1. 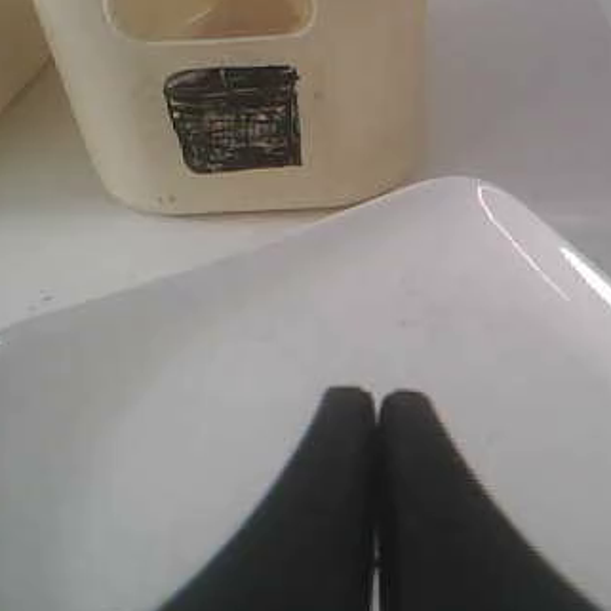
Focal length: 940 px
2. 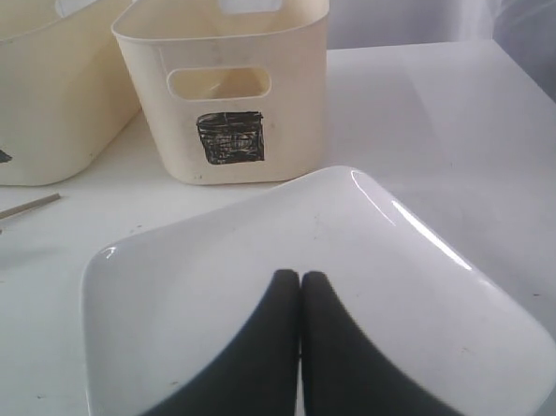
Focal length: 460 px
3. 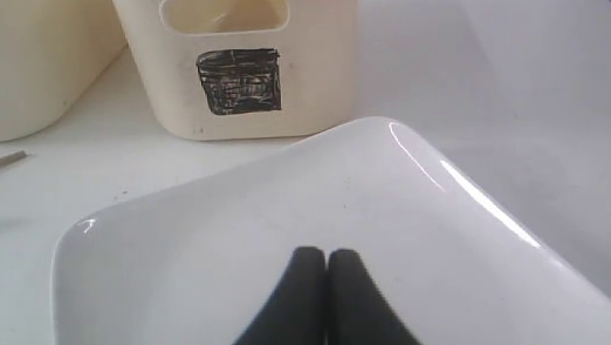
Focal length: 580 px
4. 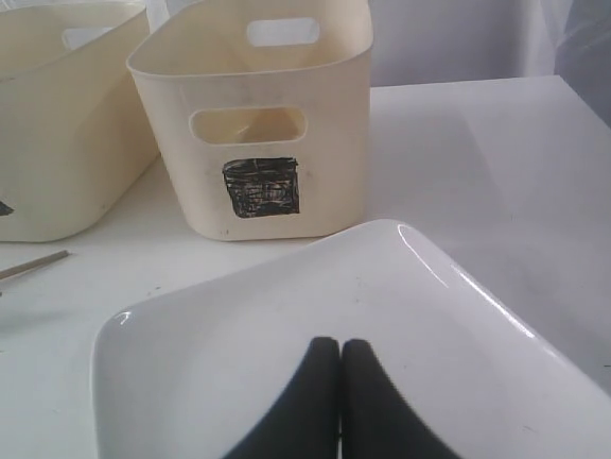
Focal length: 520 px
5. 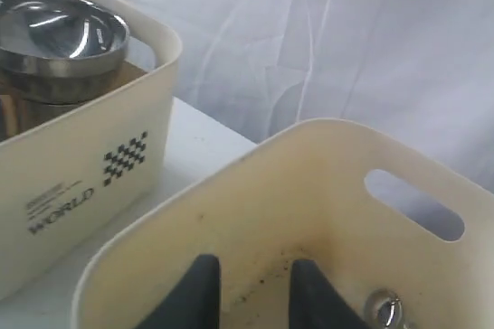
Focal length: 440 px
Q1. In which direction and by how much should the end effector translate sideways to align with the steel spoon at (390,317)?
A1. Should be 4.4 inches to the right.

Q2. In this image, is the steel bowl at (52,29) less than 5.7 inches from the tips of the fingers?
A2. No.

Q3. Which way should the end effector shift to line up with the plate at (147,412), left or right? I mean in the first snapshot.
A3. Left!

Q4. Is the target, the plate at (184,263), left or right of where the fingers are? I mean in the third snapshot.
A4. Easy: left.

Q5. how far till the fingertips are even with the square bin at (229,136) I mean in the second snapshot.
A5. Around 10.4 inches to go.

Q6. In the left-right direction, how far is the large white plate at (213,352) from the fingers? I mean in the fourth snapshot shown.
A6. Best guess: 3.0 inches to the left.

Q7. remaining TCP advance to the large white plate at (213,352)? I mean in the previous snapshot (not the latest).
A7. 7.2 inches.

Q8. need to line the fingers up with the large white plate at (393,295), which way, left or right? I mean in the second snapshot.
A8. Right, judging by the image.

